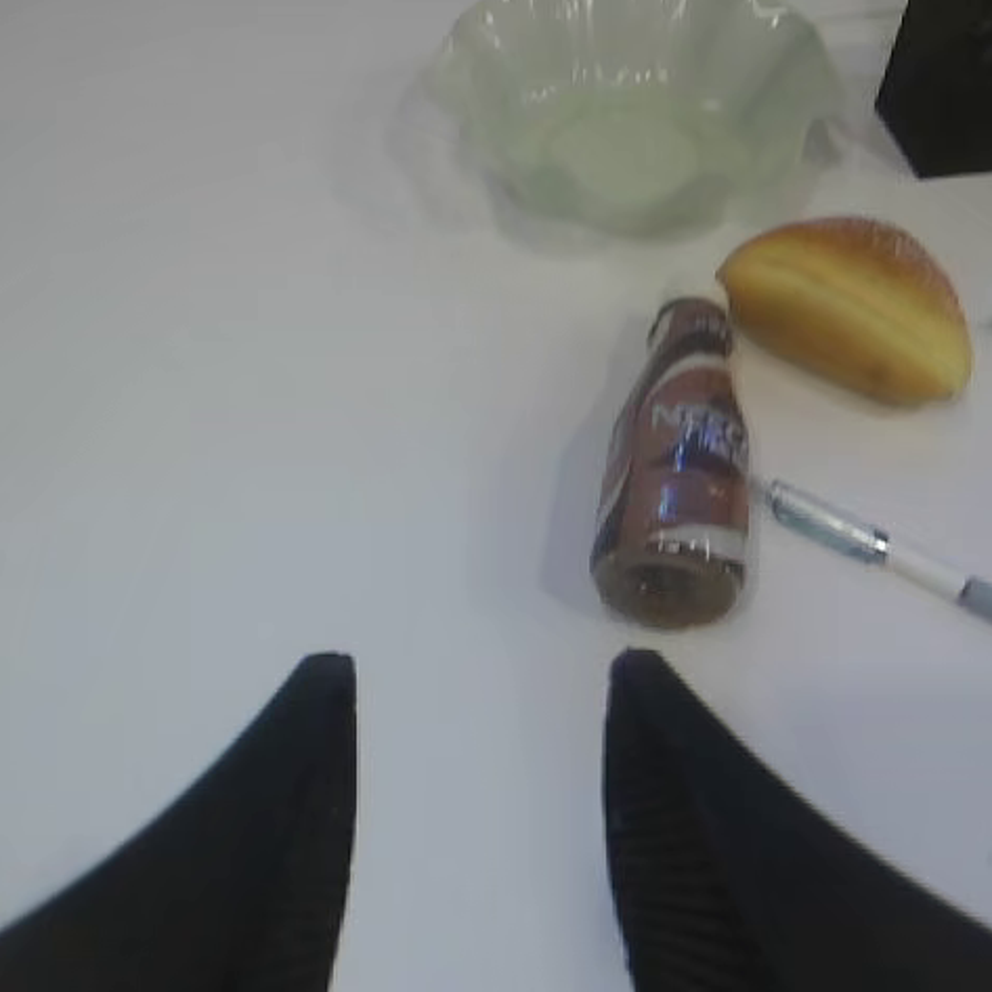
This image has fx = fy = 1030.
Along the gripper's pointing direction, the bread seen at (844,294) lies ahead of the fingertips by 34.5 cm.
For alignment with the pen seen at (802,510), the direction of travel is right.
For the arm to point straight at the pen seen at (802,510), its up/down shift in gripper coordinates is 10.7 cm down.
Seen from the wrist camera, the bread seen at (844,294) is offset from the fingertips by 16.2 cm to the right.
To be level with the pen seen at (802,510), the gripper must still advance 29.9 cm.
